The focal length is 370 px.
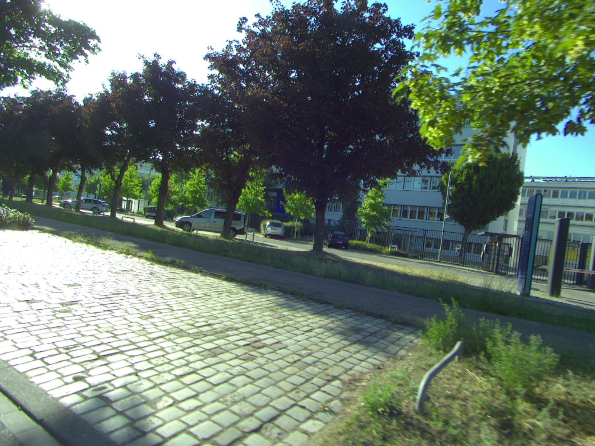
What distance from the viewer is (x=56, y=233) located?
13.4m

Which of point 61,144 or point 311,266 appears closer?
point 311,266

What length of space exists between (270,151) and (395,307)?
10.2m

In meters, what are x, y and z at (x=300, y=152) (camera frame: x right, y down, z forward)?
(0.11, -2.78, 15.24)

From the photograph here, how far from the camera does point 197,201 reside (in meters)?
46.0

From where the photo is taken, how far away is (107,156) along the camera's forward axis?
2650 cm

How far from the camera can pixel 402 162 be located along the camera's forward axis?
14352mm

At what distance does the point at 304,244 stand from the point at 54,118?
2250cm

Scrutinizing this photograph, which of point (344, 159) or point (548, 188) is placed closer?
point (344, 159)

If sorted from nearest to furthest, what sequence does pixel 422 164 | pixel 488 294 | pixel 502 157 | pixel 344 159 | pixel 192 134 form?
pixel 502 157, pixel 488 294, pixel 422 164, pixel 344 159, pixel 192 134

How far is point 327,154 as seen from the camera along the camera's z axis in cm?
1511

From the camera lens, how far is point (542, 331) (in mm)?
6480

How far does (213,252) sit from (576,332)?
33.0 feet

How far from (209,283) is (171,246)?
20.5 feet

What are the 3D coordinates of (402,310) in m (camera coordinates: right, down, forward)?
(1.99, 1.60, 6.86)

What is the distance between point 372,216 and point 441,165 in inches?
601

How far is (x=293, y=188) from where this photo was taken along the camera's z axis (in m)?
15.7

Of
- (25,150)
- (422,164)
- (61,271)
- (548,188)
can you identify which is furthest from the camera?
(548,188)

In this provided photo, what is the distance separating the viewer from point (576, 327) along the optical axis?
23.4 feet

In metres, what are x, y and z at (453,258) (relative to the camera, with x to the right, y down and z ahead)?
(16.00, 3.47, 37.32)

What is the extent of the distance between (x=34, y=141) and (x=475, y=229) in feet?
140

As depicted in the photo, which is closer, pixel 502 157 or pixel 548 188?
pixel 502 157

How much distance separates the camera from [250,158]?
19.5m
